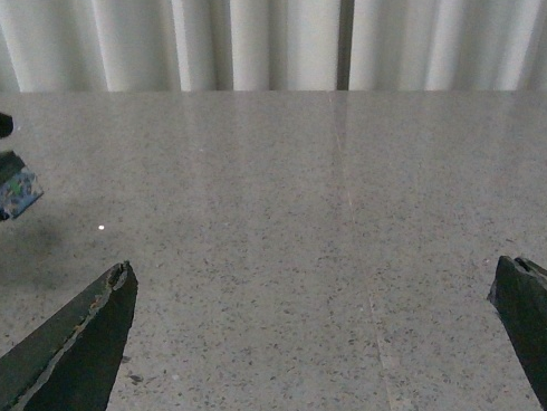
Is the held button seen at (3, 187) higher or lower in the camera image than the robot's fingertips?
higher
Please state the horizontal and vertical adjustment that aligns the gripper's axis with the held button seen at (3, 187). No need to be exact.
left by 19 centimeters / down by 9 centimeters
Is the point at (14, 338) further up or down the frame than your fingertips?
down
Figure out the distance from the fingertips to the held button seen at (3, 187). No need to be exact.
approx. 27 centimeters
